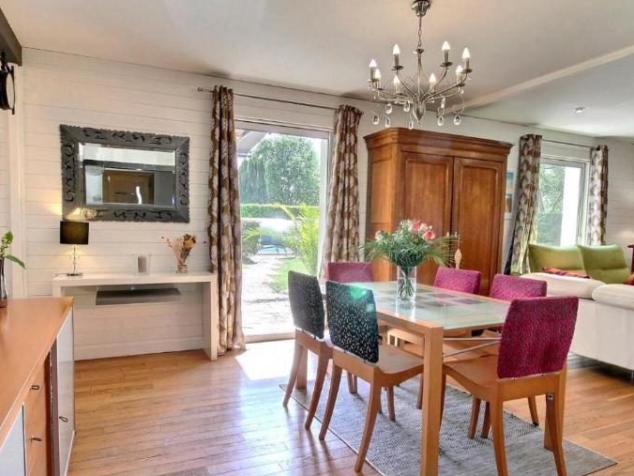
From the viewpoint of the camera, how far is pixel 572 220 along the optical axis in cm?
684

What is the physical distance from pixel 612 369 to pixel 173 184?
431 centimetres

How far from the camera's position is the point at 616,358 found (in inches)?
141

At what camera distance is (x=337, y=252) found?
192 inches

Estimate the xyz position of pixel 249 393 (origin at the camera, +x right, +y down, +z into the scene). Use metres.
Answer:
(-0.49, 1.14, 3.33)

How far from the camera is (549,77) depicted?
13.9ft

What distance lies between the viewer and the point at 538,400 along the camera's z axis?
3.21 metres

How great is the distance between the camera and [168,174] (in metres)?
4.33

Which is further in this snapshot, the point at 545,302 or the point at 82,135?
the point at 82,135

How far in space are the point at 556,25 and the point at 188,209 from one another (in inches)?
130

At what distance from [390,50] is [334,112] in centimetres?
135

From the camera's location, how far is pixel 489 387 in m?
2.11

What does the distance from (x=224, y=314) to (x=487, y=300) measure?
2.51 m

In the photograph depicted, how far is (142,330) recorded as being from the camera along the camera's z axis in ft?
14.2

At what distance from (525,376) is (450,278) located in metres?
1.48

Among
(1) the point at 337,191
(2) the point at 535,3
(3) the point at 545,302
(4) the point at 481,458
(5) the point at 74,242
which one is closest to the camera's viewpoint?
(3) the point at 545,302

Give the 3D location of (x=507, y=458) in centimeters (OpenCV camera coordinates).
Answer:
(104, 120, 243)

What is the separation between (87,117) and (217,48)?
51.0 inches

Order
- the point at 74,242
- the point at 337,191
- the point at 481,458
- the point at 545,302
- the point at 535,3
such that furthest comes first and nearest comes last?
the point at 337,191 > the point at 74,242 > the point at 535,3 > the point at 481,458 > the point at 545,302

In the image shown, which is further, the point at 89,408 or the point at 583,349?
the point at 583,349

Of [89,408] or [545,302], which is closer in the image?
[545,302]

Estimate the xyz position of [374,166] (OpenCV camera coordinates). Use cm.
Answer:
(63, -76, 505)

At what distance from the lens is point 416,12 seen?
3021 mm
